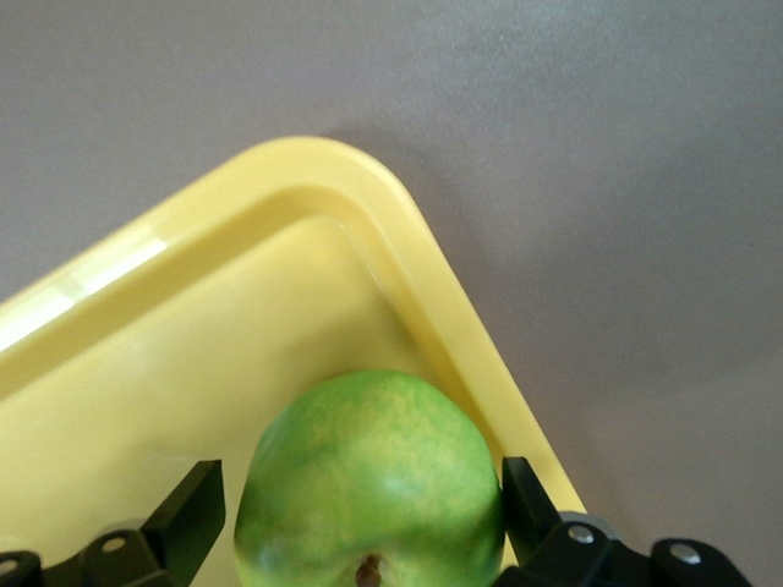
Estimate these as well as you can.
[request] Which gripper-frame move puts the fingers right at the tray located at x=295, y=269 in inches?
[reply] 1.0 in left / 2.7 in up / 0.5 in forward
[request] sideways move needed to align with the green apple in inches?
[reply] 0.2 in right
